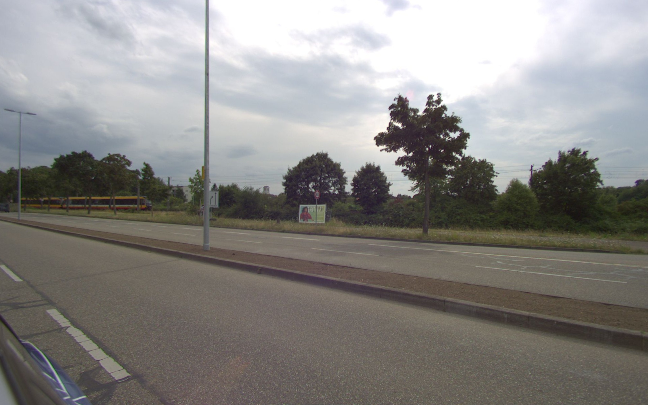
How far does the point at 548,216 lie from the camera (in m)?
47.0

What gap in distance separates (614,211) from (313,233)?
47.6m

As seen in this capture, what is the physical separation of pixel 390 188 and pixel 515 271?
156 ft

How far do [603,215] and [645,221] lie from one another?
4444mm

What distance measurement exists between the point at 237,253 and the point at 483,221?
42.6m

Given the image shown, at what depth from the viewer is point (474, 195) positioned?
49.2m

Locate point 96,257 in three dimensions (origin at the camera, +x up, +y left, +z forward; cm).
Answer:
(-174, 707, 1069)

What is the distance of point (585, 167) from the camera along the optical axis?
4571 cm

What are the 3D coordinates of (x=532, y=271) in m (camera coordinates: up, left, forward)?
(-1.77, -5.57, 8.79)

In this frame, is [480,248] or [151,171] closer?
[480,248]

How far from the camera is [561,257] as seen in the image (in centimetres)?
1258

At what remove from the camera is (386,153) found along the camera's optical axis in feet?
70.9

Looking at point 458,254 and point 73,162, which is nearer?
point 458,254

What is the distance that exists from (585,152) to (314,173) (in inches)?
1579

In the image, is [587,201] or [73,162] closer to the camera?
[587,201]

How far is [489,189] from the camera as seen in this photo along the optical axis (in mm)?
49474

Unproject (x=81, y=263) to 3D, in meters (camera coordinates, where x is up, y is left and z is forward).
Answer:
(-1.76, 6.90, 9.79)

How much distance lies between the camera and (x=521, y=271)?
8.75 meters

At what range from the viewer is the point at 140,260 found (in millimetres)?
10217

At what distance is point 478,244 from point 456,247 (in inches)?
57.1

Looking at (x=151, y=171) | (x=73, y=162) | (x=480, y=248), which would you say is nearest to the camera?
(x=480, y=248)

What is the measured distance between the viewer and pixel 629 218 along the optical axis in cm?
4758

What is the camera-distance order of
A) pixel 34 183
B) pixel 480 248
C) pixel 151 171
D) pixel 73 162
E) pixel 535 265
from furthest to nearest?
pixel 34 183
pixel 73 162
pixel 151 171
pixel 480 248
pixel 535 265
